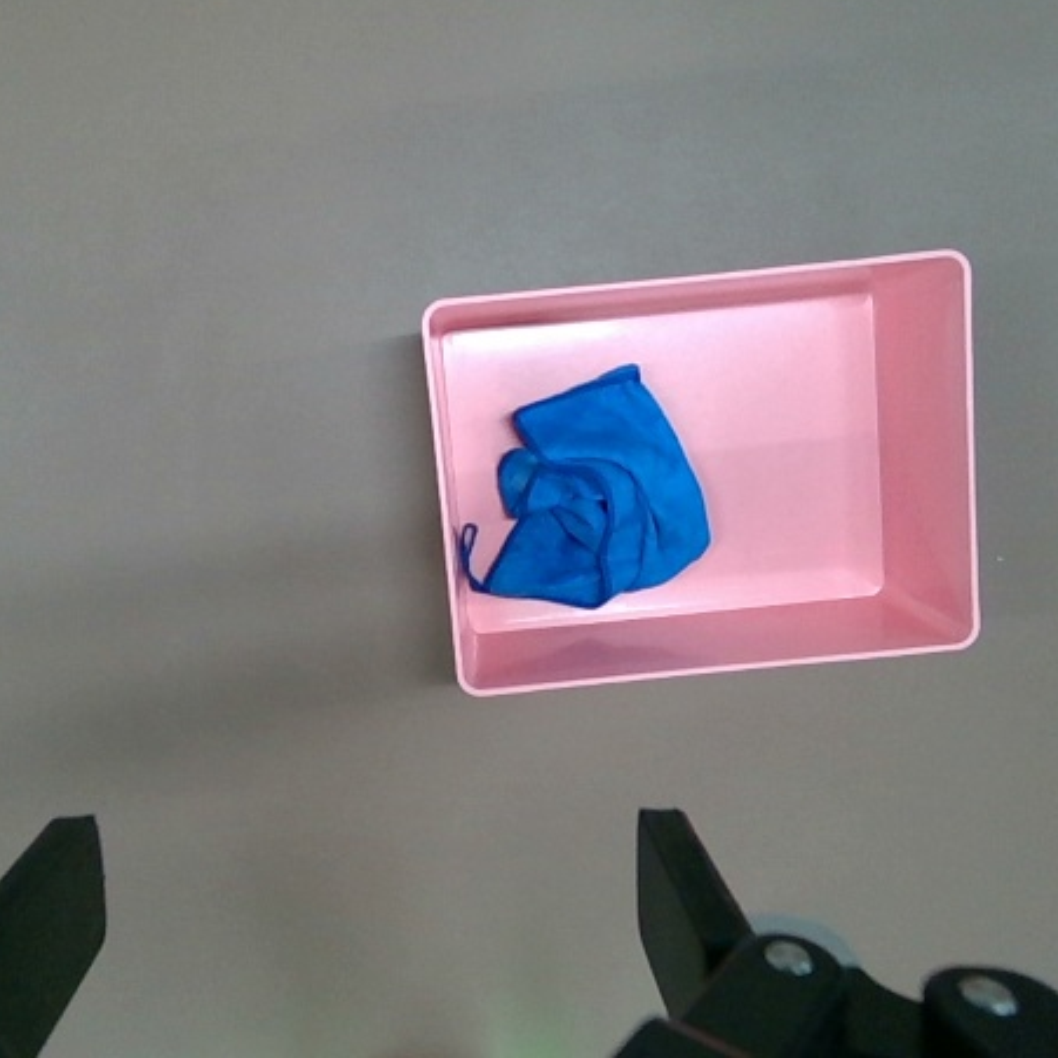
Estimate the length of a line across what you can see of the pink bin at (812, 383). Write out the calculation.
Actual size: about 33.5 cm
Edge pixels: (441, 499), (971, 448)
Size in the image = sqrt((971 - 441)^2 + (499 - 448)^2) = 532 px
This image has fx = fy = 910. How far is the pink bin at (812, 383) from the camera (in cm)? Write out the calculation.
Depth = focal length * actual size / size in the image = 910 * 33.5 / 532 = 57.3 cm
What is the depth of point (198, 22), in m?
0.60
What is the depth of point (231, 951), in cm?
70.0
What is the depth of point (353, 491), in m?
0.65
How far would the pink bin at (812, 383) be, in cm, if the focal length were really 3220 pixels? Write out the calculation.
Depth = focal length * actual size / size in the image = 3220 * 33.5 / 532 = 202.8 cm
